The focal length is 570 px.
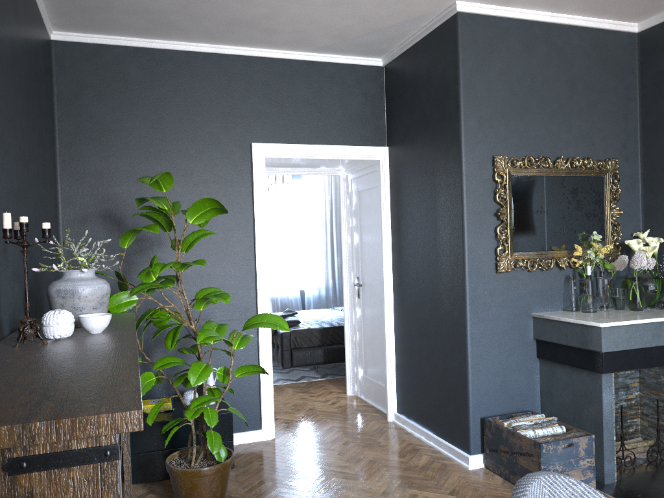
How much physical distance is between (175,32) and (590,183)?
3.09 meters

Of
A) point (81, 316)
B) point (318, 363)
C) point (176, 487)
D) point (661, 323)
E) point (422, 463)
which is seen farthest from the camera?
point (318, 363)

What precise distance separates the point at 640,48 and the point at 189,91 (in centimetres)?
330

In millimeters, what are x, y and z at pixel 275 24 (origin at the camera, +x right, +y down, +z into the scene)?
(-384, -1599, 3932)

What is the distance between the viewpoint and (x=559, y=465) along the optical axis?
325 centimetres

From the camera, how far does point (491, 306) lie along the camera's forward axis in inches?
149

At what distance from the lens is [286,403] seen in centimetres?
545

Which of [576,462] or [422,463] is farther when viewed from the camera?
[422,463]

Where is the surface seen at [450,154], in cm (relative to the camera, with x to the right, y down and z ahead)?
(79, -69, 383)

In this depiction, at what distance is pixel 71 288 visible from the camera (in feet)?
7.48

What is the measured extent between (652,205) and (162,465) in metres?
3.81

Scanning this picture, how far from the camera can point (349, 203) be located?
5.63m

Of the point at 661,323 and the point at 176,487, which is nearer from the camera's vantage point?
the point at 176,487

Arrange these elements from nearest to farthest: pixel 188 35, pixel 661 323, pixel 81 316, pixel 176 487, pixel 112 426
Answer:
1. pixel 112 426
2. pixel 81 316
3. pixel 176 487
4. pixel 661 323
5. pixel 188 35

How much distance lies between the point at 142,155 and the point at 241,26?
1144 millimetres

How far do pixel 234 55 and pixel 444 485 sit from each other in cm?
335

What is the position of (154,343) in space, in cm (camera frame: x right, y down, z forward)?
(-129, 62, 417)

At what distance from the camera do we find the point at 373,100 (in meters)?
4.73

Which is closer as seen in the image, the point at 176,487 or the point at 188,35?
the point at 176,487

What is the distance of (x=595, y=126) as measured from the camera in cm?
406

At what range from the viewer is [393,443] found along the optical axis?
167 inches

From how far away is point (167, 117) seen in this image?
13.8 ft

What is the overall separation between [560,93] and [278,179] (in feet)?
18.7
